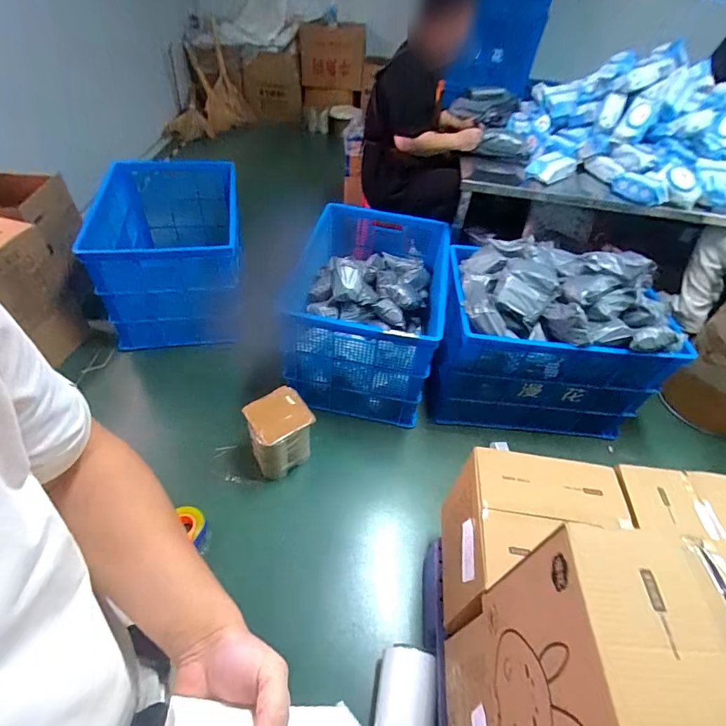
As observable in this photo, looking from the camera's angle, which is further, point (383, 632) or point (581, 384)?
point (581, 384)

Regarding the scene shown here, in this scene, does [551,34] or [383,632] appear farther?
[551,34]

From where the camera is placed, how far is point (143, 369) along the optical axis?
1.726m

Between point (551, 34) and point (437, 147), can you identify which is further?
point (551, 34)

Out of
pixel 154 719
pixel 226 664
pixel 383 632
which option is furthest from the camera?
pixel 383 632

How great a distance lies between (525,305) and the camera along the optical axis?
1.390m

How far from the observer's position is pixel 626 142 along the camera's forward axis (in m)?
1.433

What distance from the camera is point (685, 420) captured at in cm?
165.9

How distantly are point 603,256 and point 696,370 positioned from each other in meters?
0.681

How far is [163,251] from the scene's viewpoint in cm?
152.5

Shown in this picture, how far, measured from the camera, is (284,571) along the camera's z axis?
136.8 centimetres

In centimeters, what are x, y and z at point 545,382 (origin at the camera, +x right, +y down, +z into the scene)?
(64.4, 6.8, 147.3)

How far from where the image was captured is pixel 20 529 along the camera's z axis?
0.234 m

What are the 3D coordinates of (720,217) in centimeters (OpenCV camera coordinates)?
(130.0, -53.0, 151.6)

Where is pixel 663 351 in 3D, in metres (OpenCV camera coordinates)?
(0.947, -0.036, 1.311)

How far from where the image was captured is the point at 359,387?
61.96 inches

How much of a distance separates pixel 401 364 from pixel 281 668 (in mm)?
1176

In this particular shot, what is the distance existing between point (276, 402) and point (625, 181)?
1395mm

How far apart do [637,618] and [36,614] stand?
568mm

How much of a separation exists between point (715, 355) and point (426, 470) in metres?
1.165

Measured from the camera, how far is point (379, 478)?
1.589 metres

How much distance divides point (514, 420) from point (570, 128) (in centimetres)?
114.1

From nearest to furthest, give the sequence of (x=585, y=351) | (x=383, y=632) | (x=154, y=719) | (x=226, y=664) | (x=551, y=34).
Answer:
(x=226, y=664) < (x=154, y=719) < (x=383, y=632) < (x=585, y=351) < (x=551, y=34)
